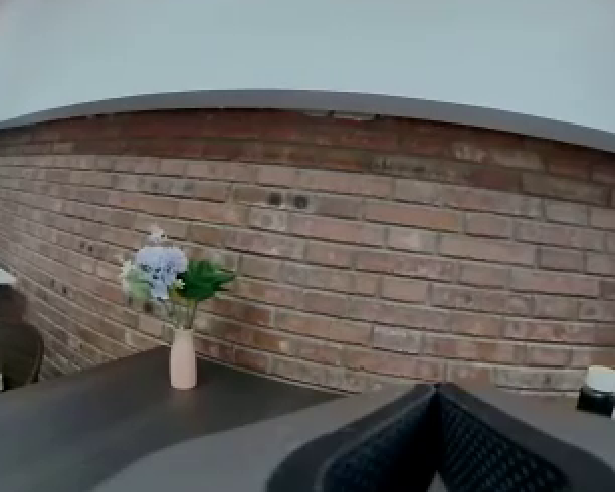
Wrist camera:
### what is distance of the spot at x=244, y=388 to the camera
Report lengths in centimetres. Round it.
71 cm

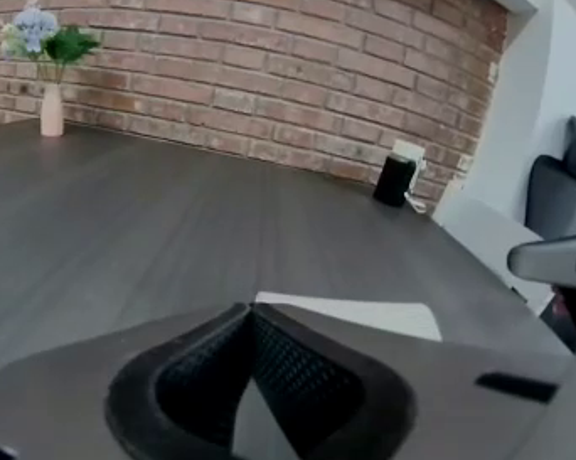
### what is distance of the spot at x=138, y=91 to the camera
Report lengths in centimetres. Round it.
55 cm

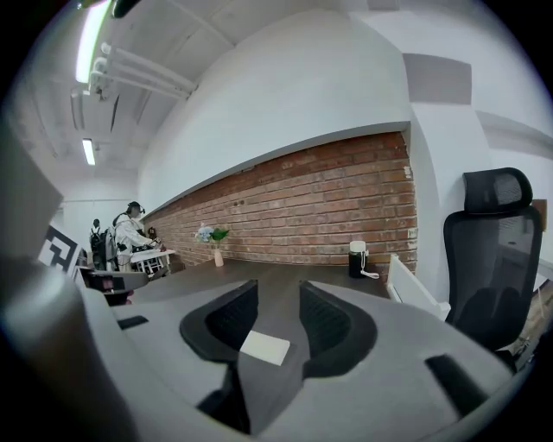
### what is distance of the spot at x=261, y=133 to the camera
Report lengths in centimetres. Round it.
67 cm

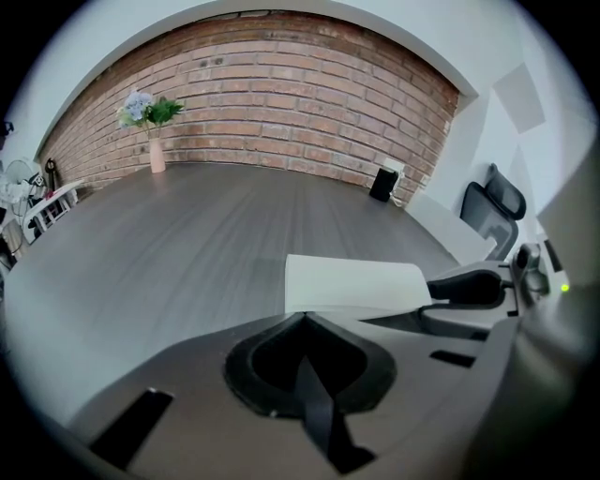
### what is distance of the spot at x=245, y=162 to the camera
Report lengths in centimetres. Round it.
54 cm

